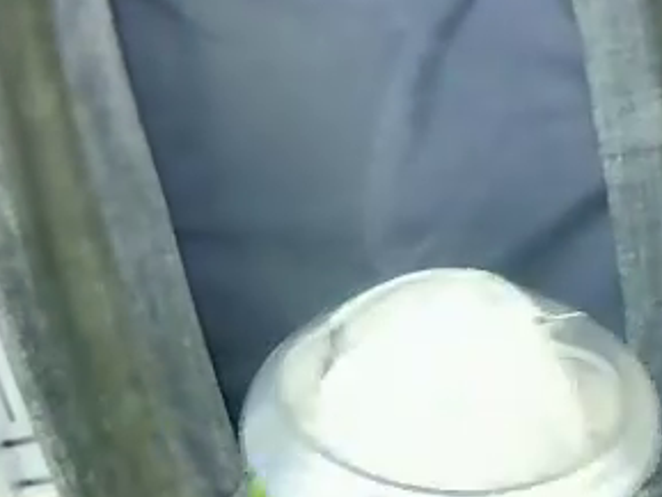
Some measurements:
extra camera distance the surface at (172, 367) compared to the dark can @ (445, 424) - 22.1 centimetres
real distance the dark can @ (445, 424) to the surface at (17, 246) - 19.0 centimetres
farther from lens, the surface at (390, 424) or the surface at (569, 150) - The surface at (569, 150)
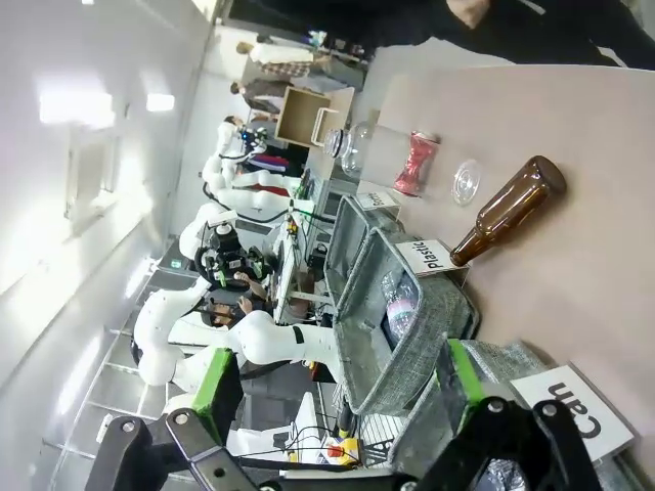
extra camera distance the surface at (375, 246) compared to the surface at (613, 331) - 45.0 centimetres
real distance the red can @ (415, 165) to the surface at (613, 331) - 49.0 centimetres
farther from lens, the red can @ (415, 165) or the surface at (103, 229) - The surface at (103, 229)
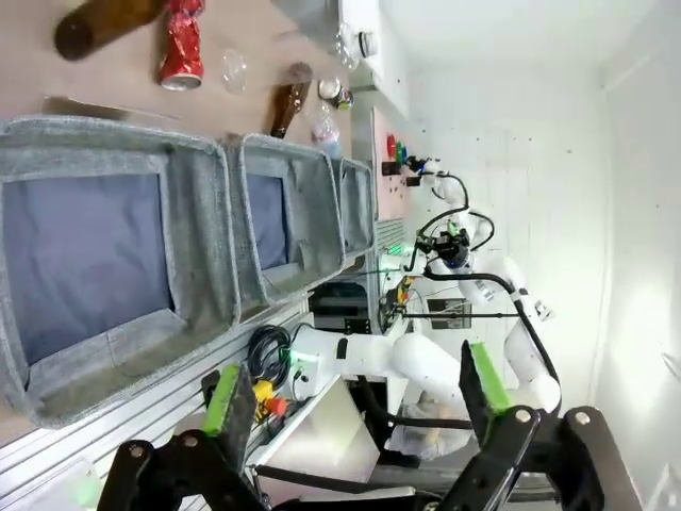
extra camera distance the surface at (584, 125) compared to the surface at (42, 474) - 265.8 centimetres
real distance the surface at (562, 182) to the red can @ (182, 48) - 364.0 centimetres
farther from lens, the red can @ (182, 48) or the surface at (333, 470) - The surface at (333, 470)
